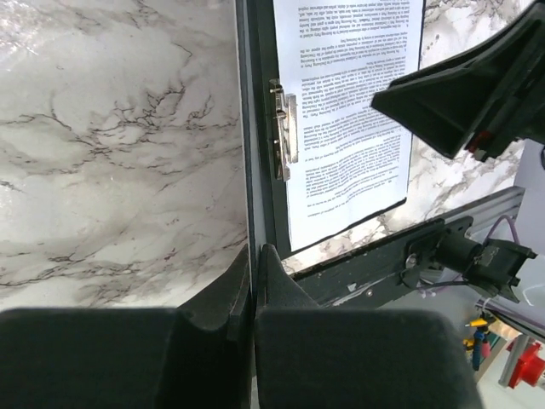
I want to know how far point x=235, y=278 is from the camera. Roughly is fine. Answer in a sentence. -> In this image, the depth of point x=235, y=278 is roughly 0.10 meters.
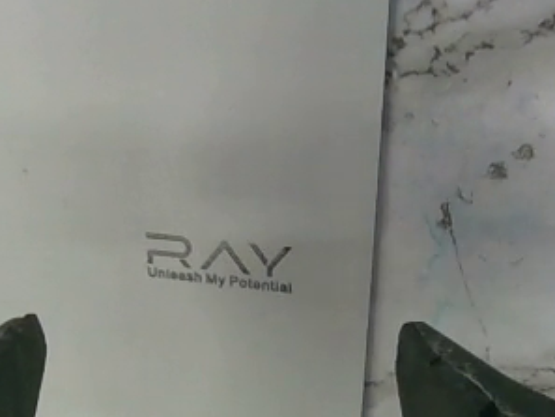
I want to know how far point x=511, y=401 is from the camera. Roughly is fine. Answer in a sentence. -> In this image, the depth of point x=511, y=401 is roughly 0.10 meters.
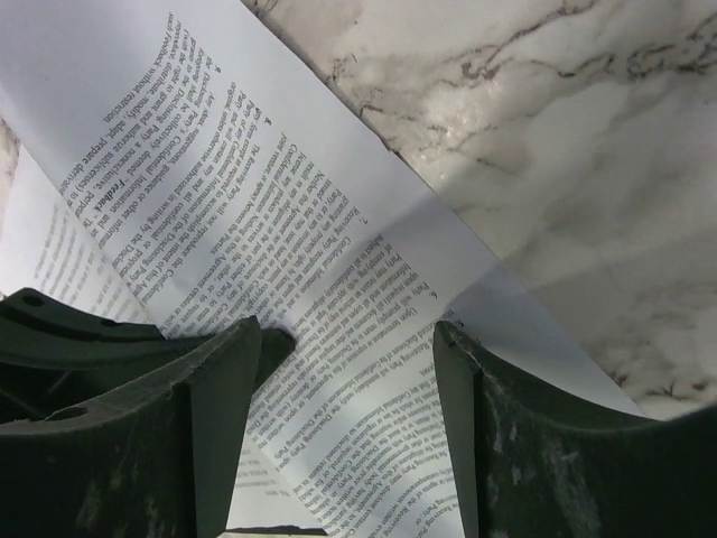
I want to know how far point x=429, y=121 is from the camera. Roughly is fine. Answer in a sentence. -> In this image, the depth of point x=429, y=121 is roughly 0.12 meters.
